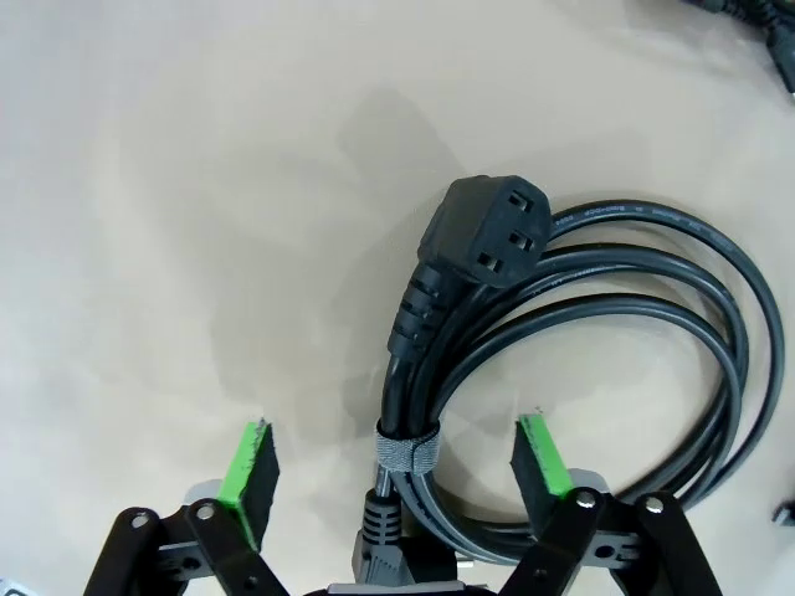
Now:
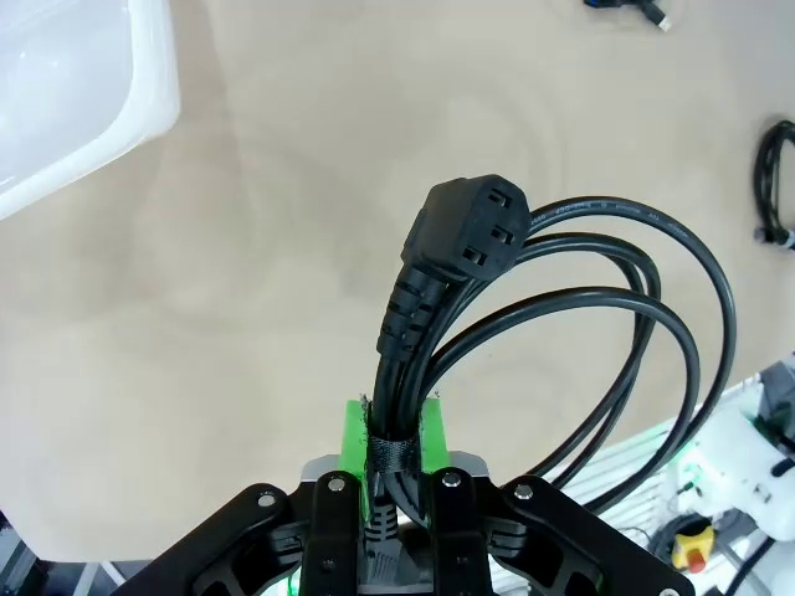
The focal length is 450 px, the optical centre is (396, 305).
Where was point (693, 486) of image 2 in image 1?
out of view
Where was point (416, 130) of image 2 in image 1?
[97, 213]
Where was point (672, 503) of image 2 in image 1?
out of view
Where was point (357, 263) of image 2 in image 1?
[28, 395]
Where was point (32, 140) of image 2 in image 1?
out of view
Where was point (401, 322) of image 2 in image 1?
moved
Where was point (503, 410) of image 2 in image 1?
out of view
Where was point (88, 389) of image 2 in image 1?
out of view
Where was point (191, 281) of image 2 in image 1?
out of view
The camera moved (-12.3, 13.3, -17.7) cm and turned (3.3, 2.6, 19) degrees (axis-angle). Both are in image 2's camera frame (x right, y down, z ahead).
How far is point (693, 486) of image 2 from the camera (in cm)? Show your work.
Match in image 1: out of view, so can't triangulate
Depth: about 59.5 cm
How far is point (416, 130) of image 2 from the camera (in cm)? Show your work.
Match in image 1: (97, 213)
Lens distortion: too large to triangulate
Depth: about 29.7 cm
